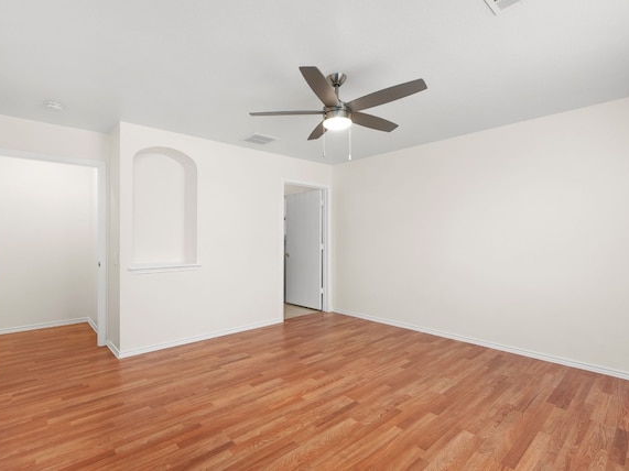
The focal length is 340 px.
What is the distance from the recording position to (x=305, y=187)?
5982 millimetres

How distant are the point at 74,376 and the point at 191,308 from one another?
51.8 inches

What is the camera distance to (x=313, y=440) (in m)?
2.14

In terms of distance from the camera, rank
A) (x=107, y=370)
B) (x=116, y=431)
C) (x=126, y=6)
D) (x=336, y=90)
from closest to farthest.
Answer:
1. (x=126, y=6)
2. (x=116, y=431)
3. (x=336, y=90)
4. (x=107, y=370)

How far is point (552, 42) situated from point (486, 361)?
2893 millimetres

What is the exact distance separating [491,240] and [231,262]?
127 inches

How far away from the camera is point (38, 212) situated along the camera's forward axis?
4622 mm

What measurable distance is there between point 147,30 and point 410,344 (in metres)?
3.91

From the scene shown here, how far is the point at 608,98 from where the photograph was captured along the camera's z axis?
10.2ft

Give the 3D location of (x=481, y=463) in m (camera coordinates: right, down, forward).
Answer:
(0.96, 1.32, 1.96)

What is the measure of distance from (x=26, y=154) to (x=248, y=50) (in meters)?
2.80

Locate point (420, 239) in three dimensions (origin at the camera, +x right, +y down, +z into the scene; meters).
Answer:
(1.44, 0.05, 4.62)

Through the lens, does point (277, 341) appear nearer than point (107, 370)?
No

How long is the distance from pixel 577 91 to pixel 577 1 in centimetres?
142

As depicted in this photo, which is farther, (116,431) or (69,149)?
(69,149)

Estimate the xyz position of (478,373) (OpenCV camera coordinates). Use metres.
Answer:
(1.55, 1.31, 3.22)

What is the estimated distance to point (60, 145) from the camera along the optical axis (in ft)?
11.8

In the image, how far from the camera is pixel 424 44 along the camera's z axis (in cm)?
220

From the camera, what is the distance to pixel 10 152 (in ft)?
10.8

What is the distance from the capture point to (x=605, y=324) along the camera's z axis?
3.24 meters

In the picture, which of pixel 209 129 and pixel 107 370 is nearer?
pixel 107 370

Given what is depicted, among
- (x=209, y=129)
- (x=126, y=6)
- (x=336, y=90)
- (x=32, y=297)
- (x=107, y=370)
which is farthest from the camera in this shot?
(x=32, y=297)

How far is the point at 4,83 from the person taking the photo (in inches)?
103
